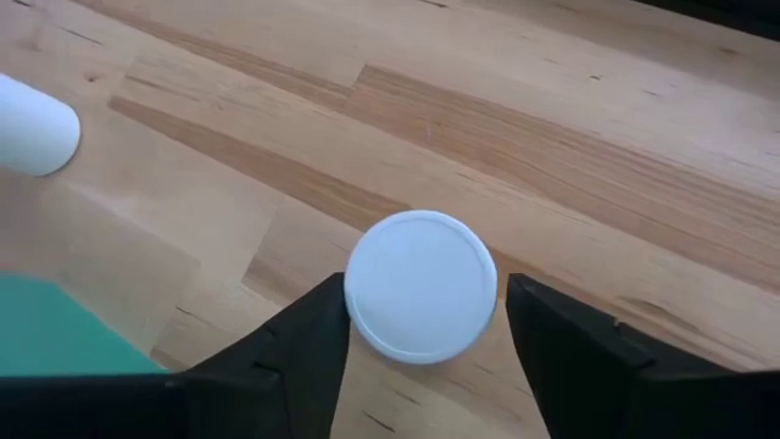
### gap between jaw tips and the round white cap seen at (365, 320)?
2.5 centimetres

